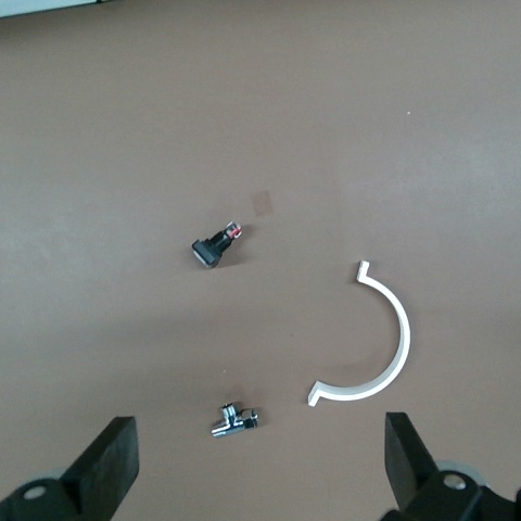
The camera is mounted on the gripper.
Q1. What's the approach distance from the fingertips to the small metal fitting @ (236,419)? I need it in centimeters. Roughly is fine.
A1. Only counting the approach direction, the small metal fitting @ (236,419) is forward of the fingertip plane by 36 cm.

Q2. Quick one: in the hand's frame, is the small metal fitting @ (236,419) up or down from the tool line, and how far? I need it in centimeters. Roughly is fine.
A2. For the arm to point straight at the small metal fitting @ (236,419), its up/down shift in the tool frame is 17 cm down.

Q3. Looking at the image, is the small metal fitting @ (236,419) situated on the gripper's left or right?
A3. To reach the small metal fitting @ (236,419), the hand has to go left.

